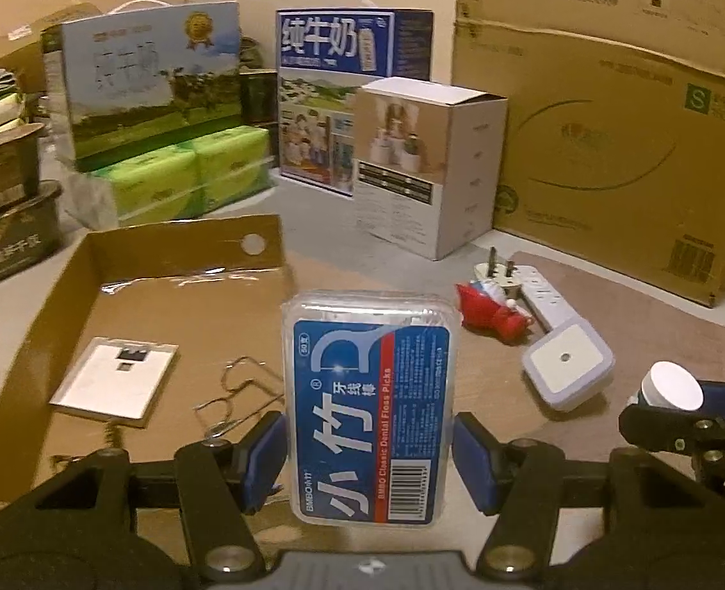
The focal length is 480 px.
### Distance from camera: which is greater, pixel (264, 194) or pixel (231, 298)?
Pixel (264, 194)

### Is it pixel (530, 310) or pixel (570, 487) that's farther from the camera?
Pixel (530, 310)

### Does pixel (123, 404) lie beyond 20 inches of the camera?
No

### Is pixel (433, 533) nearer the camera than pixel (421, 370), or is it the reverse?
Pixel (421, 370)

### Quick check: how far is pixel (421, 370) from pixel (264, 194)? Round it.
Approximately 24 inches

